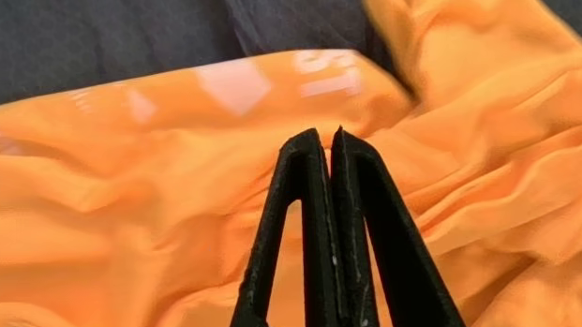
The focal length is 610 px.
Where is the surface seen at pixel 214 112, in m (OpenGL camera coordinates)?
(-0.033, 0.022, -0.257)

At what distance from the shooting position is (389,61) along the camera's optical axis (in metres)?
0.291

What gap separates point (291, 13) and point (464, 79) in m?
0.092

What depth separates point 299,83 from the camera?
255 mm

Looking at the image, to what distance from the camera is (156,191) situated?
0.248 m

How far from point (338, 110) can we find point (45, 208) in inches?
5.22

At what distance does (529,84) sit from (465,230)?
0.208 ft

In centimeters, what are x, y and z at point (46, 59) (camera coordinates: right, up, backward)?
(-12.1, 5.1, -29.5)

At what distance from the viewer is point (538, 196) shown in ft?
0.754

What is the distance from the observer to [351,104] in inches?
10.02

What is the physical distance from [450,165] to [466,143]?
1.0 cm

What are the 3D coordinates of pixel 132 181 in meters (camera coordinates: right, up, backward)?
(-0.067, -0.007, -0.253)

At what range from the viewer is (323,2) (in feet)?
0.955

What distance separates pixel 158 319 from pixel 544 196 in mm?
165

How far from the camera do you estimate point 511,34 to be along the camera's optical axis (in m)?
0.249

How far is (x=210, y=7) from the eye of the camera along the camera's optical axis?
0.294 m

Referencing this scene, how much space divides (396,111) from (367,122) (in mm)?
13

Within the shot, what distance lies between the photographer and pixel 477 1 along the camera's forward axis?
0.247 metres
